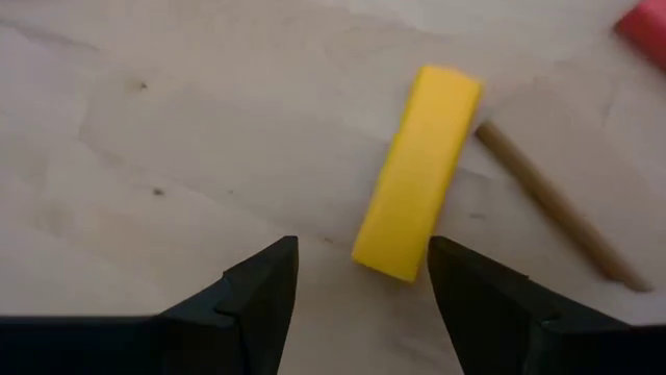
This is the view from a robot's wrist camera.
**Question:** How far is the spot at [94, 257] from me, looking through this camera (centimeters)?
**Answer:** 14.5 cm

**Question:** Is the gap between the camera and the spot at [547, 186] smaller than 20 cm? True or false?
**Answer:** true

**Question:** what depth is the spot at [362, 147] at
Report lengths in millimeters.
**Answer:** 126 mm

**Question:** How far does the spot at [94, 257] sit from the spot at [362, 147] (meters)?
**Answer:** 0.125 m

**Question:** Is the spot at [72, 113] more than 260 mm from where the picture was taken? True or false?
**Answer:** false

